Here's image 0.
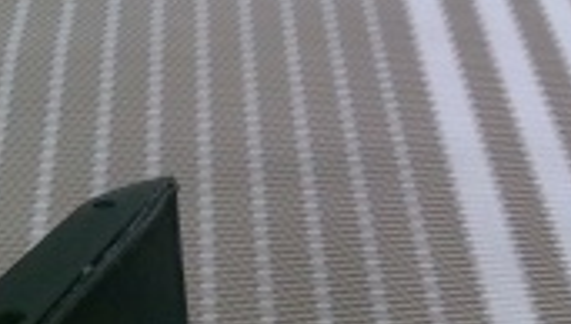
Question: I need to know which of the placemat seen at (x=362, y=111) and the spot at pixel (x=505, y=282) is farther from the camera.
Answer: placemat seen at (x=362, y=111)

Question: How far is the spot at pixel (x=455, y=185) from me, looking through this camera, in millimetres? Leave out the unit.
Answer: 183

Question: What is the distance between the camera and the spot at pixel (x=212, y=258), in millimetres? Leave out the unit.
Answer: 172

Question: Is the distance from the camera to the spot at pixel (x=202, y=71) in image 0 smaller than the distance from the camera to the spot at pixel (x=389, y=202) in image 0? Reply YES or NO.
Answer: NO.

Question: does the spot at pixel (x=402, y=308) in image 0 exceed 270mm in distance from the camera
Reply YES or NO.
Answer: NO.

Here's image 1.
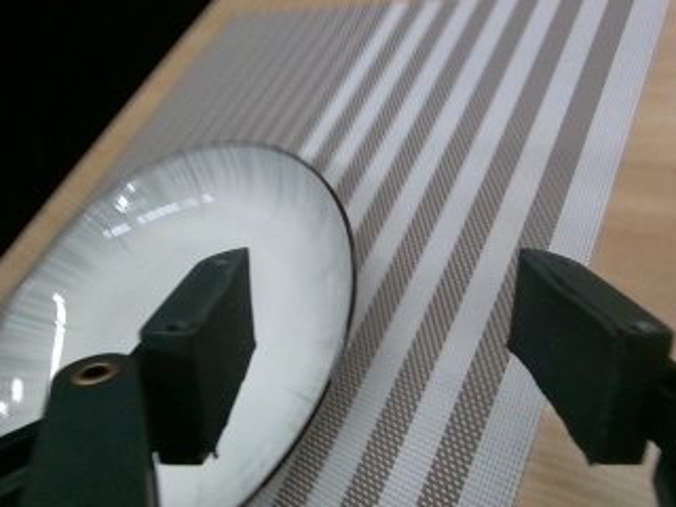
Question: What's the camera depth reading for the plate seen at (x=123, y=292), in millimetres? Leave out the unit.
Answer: 235

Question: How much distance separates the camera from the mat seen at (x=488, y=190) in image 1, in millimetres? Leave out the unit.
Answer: 188

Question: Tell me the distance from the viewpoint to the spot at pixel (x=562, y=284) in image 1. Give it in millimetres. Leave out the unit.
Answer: 84

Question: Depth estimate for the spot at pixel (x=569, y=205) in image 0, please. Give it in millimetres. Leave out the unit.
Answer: 179

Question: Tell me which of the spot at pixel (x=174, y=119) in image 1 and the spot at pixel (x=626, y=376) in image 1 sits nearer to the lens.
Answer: spot at pixel (x=626, y=376) in image 1

